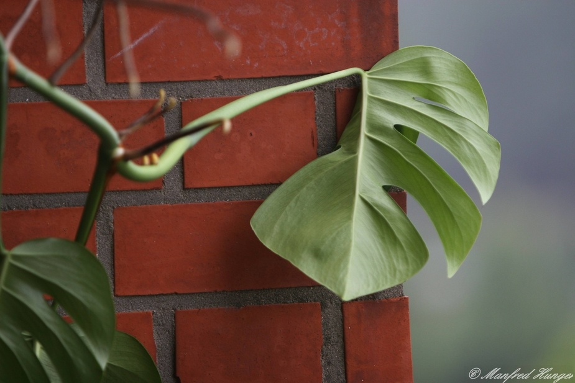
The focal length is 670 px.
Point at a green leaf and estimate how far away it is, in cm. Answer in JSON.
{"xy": [376, 158], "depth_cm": 53.6}
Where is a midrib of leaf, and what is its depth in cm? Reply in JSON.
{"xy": [358, 171], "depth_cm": 52.6}
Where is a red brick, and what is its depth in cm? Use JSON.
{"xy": [194, 251], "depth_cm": 58.8}
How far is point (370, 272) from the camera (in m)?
0.48
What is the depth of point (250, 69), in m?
0.59
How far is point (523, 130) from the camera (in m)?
0.71
